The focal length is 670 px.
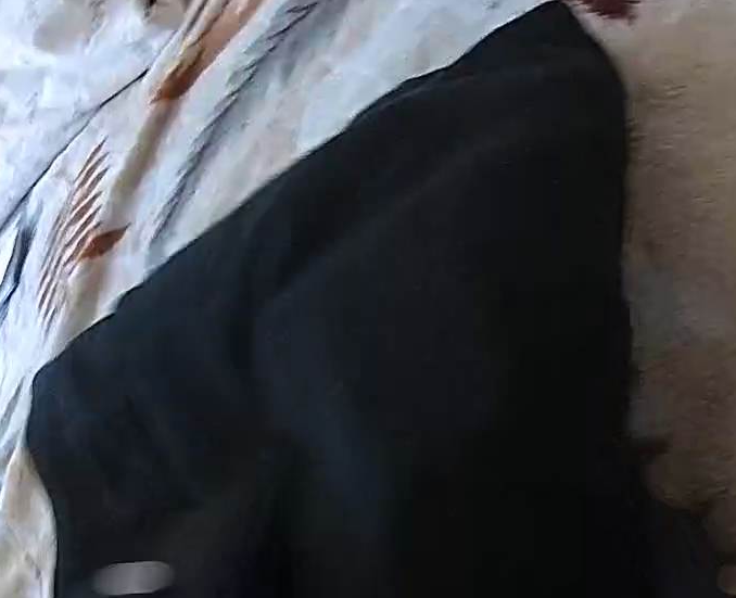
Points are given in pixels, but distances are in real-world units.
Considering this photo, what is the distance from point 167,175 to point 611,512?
11.65 inches

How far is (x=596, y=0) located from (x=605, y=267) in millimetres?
83

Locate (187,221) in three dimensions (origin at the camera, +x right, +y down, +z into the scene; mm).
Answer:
(-82, -34, 294)

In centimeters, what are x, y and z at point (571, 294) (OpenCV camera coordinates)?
(3.7, -0.1, 11.9)

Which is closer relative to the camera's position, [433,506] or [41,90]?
[433,506]

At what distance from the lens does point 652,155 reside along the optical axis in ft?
0.441

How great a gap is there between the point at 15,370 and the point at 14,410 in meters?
0.037

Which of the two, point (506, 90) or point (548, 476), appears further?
point (506, 90)

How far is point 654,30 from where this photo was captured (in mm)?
141

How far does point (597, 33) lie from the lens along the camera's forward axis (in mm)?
155

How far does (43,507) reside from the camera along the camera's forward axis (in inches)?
13.09

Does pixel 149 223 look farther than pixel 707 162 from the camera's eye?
Yes

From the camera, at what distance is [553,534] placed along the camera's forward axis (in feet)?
0.330

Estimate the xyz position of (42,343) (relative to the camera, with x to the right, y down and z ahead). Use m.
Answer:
(-0.218, 0.031, 0.408)

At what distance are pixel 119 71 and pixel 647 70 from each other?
40.1 centimetres

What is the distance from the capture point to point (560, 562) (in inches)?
3.89

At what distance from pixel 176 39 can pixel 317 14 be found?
180 millimetres

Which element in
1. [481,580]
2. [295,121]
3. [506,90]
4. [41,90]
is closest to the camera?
[481,580]

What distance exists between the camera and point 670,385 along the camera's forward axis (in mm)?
118

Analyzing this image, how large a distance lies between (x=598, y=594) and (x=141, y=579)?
0.229 ft

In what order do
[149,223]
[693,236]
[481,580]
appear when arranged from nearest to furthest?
[481,580]
[693,236]
[149,223]

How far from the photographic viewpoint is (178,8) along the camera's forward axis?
417mm

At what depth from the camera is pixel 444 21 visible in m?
0.202
